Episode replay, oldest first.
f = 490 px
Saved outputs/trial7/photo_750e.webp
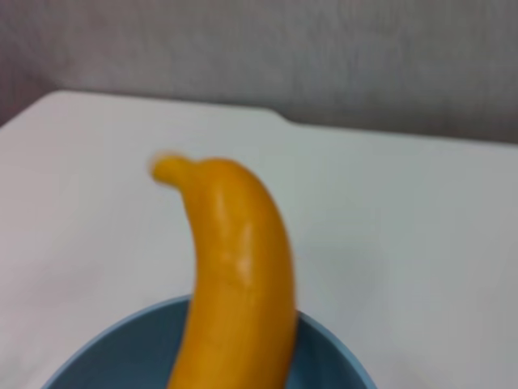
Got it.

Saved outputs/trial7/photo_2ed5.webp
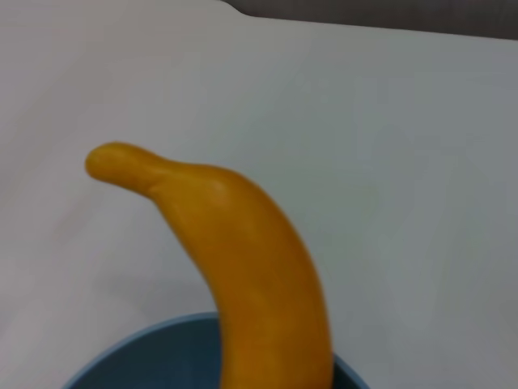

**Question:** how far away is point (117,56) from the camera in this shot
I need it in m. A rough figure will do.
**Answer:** 0.52 m

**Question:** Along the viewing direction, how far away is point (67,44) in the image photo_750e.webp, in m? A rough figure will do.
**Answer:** 0.72 m

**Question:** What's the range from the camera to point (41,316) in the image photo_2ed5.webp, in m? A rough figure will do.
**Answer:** 0.31 m

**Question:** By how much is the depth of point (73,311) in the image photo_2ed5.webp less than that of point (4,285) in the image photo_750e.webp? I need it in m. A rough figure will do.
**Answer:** 0.15 m

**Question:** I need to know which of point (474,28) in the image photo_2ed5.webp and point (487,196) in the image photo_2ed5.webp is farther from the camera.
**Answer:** point (474,28) in the image photo_2ed5.webp

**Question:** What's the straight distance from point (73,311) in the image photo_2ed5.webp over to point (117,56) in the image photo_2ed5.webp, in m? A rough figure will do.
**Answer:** 0.30 m

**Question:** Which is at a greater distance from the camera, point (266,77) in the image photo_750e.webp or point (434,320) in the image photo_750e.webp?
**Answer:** point (266,77) in the image photo_750e.webp

